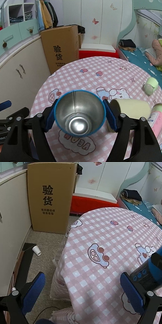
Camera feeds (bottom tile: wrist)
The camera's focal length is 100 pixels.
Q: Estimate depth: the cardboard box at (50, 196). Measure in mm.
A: 849 mm
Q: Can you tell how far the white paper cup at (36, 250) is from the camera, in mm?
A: 957 mm
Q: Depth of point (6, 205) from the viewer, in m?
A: 0.512 m
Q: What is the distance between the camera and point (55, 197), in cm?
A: 86.0 cm
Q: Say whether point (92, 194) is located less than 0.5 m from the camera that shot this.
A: No
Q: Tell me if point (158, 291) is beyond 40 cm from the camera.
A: No
